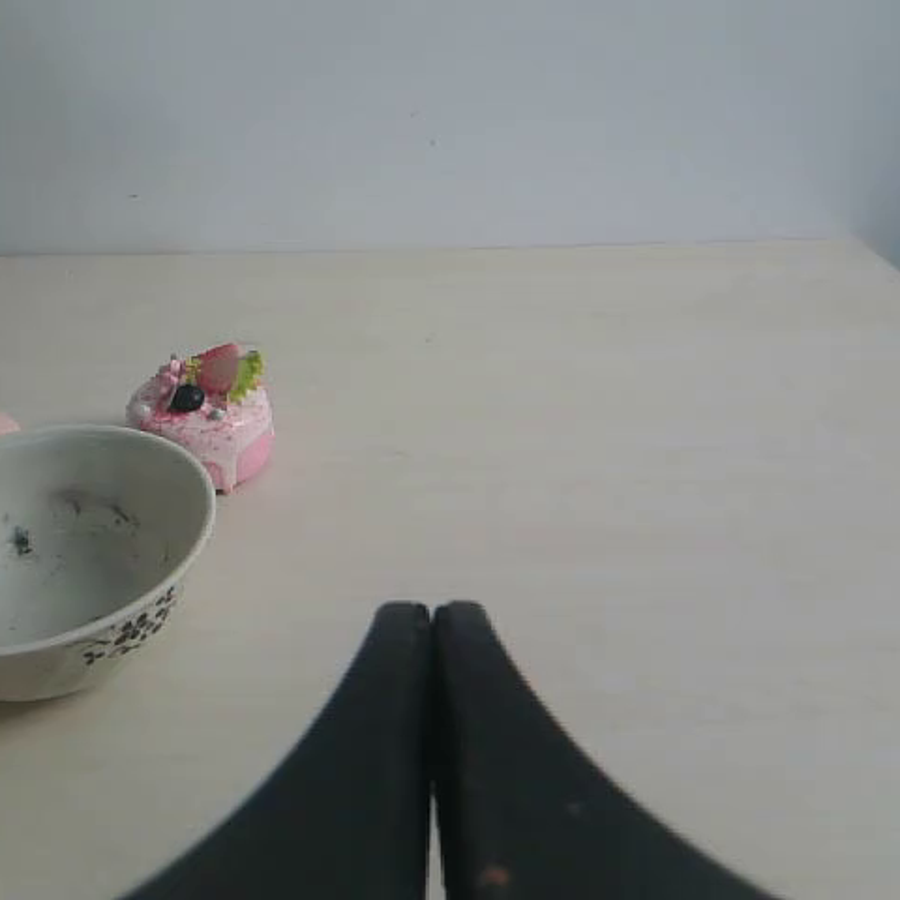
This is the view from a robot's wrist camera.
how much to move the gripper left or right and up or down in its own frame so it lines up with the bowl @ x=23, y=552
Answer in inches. left by 6.3, down by 4.3
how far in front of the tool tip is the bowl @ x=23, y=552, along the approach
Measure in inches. 9.1
